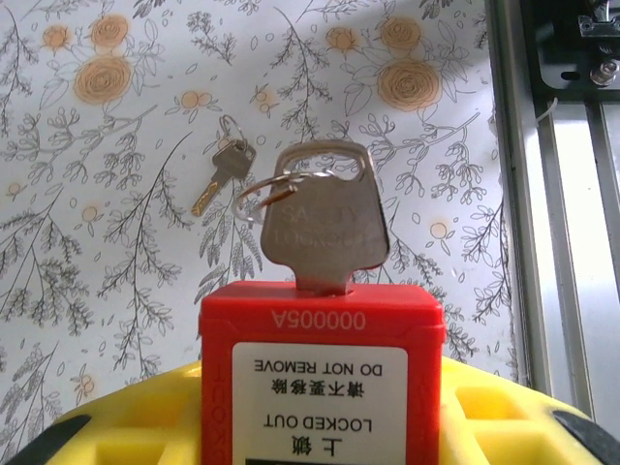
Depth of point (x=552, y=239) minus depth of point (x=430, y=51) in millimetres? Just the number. -41
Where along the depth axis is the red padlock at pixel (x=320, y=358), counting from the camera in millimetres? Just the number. 57
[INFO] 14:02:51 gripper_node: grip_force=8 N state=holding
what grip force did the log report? 8 N
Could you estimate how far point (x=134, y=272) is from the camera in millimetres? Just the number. 210
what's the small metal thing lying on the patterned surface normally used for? opening a lock
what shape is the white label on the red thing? It's a rectangle with rounded corners.
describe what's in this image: A red lockout padlock with a key in it sits between yellow gripper fingers, above a floral-patterned surface with another key lying on it and a metal rail at the right.
